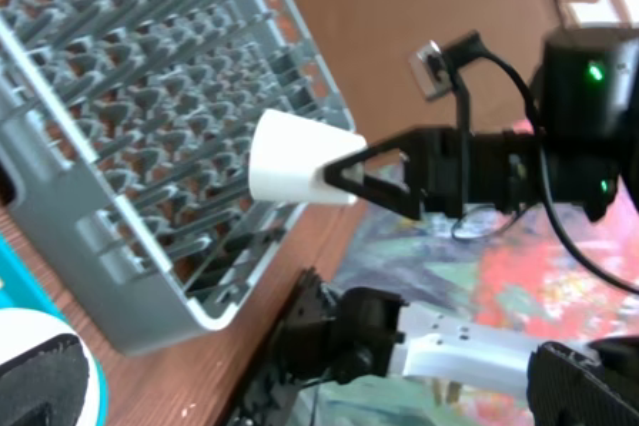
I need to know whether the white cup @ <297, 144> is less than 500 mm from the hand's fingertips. yes
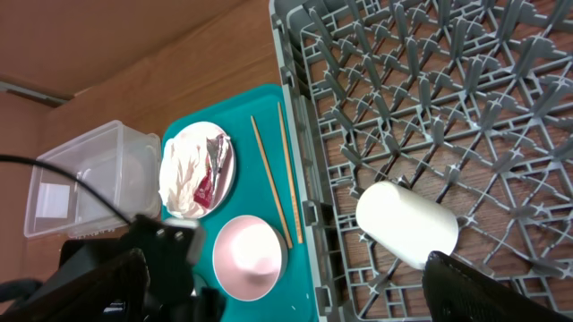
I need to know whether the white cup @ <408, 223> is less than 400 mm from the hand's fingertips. yes
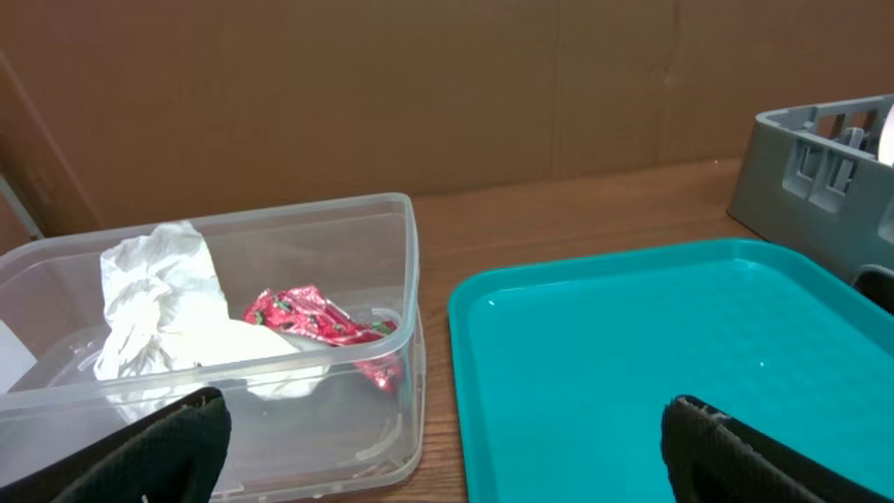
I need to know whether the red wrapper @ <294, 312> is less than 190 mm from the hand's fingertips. no
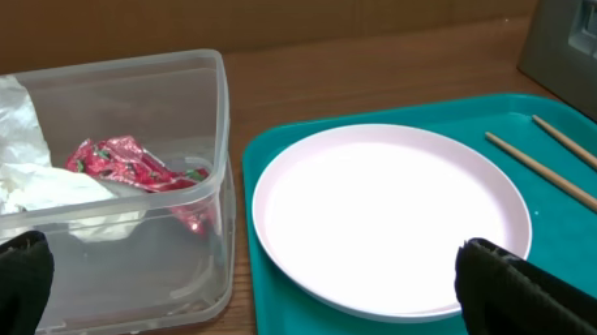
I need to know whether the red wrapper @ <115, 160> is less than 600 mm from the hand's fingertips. yes
